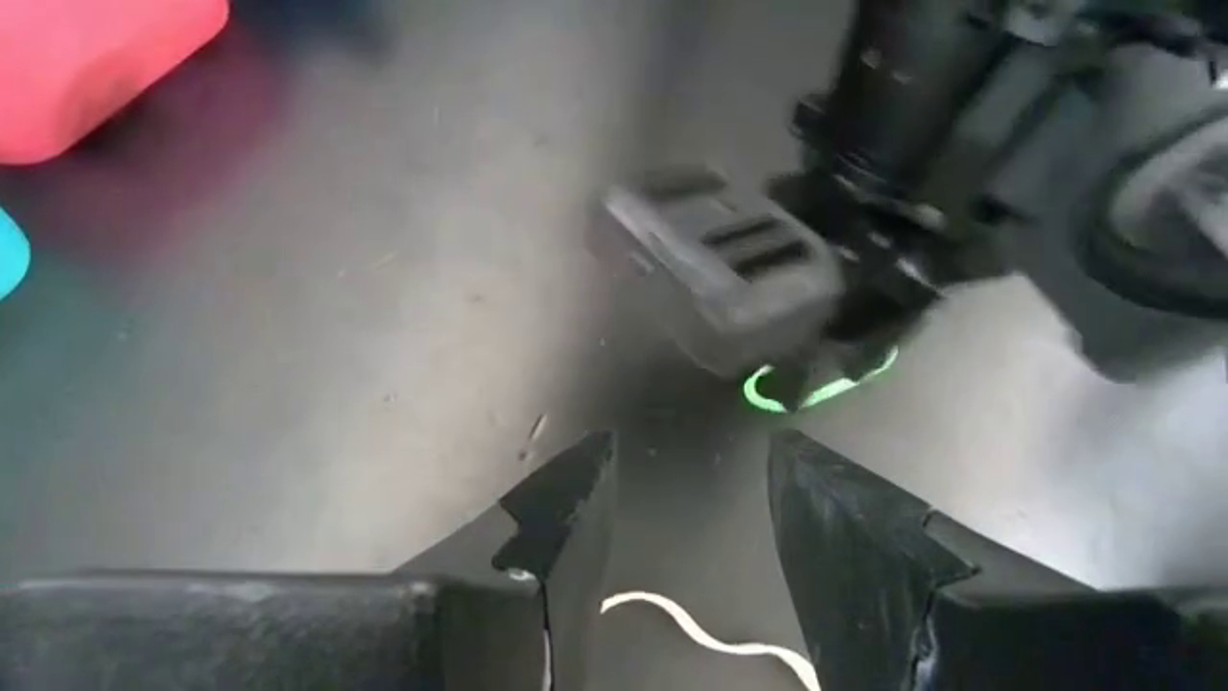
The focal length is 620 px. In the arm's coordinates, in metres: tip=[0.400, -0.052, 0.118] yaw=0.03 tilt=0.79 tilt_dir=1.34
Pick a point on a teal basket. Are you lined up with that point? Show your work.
Teal basket: at (14, 248)
Spot straight below the gripper: (562, 542)
Gap right in the image ≈ -0.187 m
Gap up in the image ≈ 0.088 m
Image right, in the arm's axes = (cos(yaw), sin(yaw)) = (cos(0.03), sin(0.03)) = (1.000, 0.030)
Image up, in the arm's axes = (-sin(yaw), cos(yaw)) = (-0.030, 1.000)
Move = gap right × image right + gap up × image up = -0.187 × (1.000, 0.030) + 0.088 × (-0.030, 1.000) = (-0.190, 0.082) m
New position = tip + move = (0.400, -0.052) + (-0.190, 0.082) = (0.210, 0.030) m
Distance to move = √((-0.190)² + 0.082²) = 0.207 m
Lined up (within 0.02 m)? 0.207 ≥ 0.02, so no
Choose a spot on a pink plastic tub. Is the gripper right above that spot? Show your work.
Pink plastic tub: at (87, 48)
Spot straight below the gripper: (562, 542)
Gap right in the image ≈ -0.176 m
Gap up in the image ≈ 0.155 m
Image right, in the arm's axes = (cos(yaw), sin(yaw)) = (cos(0.03), sin(0.03)) = (1.000, 0.030)
Image up, in the arm's axes = (-sin(yaw), cos(yaw)) = (-0.030, 1.000)
Move = gap right × image right + gap up × image up = -0.176 × (1.000, 0.030) + 0.155 × (-0.030, 1.000) = (-0.181, 0.150) m
New position = tip + move = (0.400, -0.052) + (-0.181, 0.150) = (0.219, 0.098) m
Distance to move = √((-0.181)² + 0.150²) = 0.235 m
Lined up (within 0.02 m)? 0.235 ≥ 0.02, so no
